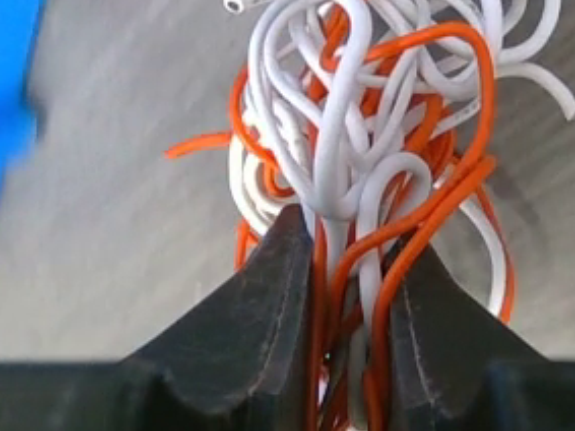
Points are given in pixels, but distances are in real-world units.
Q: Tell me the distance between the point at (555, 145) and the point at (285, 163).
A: 2.5 in
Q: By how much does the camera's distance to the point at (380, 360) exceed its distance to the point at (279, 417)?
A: 1.9 in
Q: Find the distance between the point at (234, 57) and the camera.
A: 7.4 in
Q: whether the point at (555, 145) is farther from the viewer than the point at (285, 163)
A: yes
